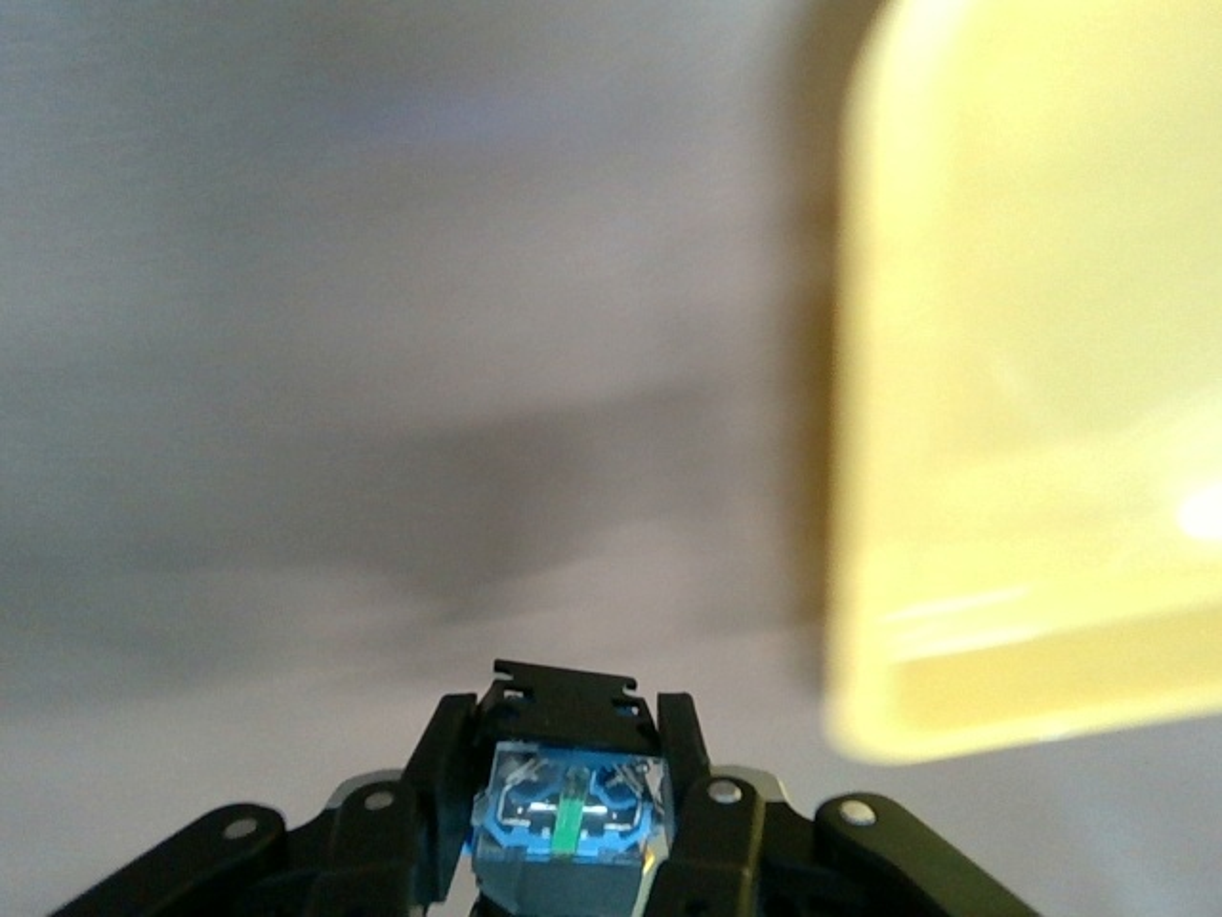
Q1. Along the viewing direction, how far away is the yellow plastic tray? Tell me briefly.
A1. 9.0in.

